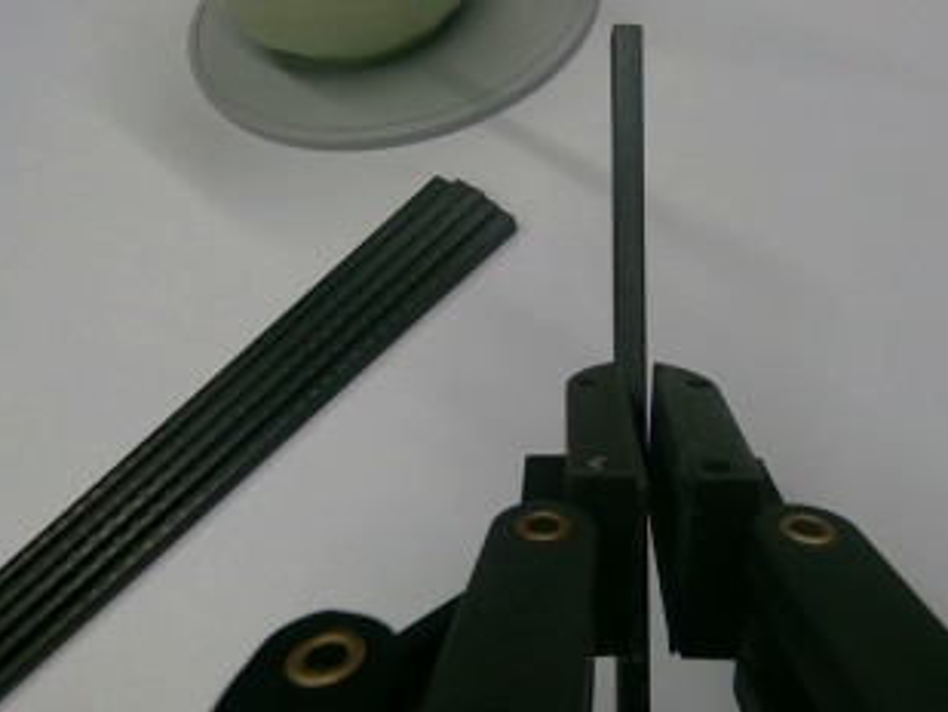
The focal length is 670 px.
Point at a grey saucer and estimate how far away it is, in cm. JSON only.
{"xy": [400, 99], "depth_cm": 22.9}
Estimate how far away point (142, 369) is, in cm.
19.0
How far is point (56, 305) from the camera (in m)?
0.204
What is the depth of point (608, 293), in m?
0.190
